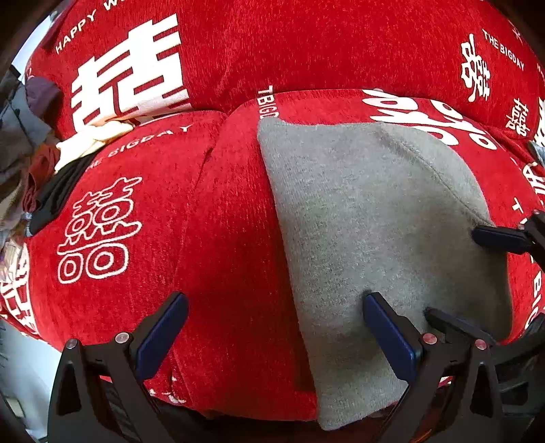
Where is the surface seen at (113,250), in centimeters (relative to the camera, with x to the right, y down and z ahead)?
(-19.9, 2.2, 20.5)

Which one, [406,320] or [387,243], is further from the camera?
[387,243]

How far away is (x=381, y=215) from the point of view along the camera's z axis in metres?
0.132

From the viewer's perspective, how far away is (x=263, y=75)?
0.342m

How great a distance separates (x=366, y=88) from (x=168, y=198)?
45.2 cm

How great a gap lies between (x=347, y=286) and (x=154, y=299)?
7.46 inches

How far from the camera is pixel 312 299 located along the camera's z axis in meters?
0.120

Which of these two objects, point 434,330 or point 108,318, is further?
point 108,318

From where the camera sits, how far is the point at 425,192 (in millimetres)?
139

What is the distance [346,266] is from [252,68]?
41.4 centimetres

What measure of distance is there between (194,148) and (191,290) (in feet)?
0.805

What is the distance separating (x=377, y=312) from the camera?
0.091 metres

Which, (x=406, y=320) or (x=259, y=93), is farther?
(x=259, y=93)

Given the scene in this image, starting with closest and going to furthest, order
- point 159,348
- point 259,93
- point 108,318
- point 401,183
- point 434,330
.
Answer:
point 159,348 < point 434,330 < point 401,183 < point 108,318 < point 259,93

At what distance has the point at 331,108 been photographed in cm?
32.0

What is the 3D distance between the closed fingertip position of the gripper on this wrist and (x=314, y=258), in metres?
0.031

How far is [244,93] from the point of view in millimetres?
383

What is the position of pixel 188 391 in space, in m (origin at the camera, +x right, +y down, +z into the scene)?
(-0.082, 0.153, 0.148)

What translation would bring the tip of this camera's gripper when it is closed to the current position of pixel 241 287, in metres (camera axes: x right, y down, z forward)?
(-0.028, 0.014, 0.049)

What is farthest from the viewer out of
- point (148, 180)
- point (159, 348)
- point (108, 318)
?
point (148, 180)

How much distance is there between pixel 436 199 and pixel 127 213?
34.7 cm

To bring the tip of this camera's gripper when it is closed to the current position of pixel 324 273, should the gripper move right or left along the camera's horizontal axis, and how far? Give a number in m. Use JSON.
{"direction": "right", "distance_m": 0.030}

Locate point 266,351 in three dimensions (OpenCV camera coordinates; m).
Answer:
(-0.006, 0.096, 0.152)

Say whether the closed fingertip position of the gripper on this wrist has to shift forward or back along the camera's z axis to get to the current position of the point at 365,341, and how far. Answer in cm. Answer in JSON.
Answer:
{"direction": "back", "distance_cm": 2.9}

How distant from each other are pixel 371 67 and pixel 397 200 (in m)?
0.373

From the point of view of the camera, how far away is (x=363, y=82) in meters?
0.340

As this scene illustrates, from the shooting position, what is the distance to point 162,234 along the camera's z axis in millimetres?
225
